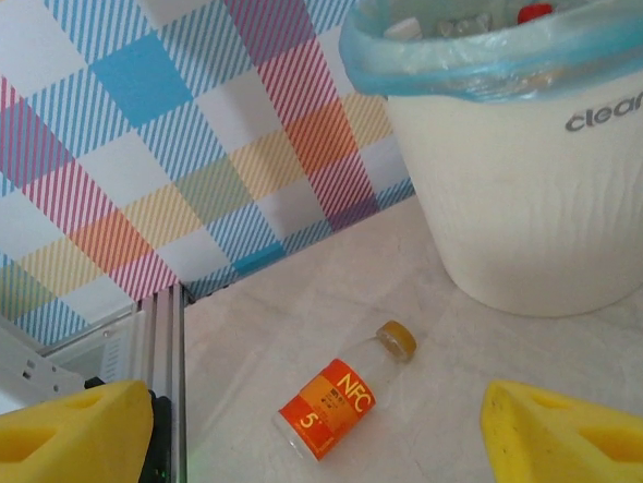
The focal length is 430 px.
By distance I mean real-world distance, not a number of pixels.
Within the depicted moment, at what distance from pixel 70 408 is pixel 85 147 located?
554mm

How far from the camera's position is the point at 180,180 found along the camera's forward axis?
600mm

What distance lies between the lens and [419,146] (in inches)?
13.51

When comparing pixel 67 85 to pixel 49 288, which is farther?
pixel 49 288

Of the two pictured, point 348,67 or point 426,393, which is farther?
point 426,393

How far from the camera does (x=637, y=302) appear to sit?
1.343ft

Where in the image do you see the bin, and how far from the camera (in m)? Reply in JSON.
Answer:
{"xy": [533, 196], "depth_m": 0.316}

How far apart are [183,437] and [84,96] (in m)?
0.42

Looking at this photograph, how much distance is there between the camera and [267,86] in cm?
55.7

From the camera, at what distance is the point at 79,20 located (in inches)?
18.16

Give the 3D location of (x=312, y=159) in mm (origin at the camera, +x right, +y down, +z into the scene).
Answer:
(-14, -121, 636)

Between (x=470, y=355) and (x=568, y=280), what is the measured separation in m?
0.12

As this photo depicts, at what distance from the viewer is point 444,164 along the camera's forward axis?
0.34 metres

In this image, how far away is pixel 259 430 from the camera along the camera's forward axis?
0.46 meters

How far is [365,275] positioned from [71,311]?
48.2 cm

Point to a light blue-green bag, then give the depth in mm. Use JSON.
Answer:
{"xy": [477, 61], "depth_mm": 251}

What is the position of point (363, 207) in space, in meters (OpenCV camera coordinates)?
(0.069, -0.056, 0.712)

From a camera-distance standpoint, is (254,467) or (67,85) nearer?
(254,467)

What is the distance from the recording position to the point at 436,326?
1.536 ft
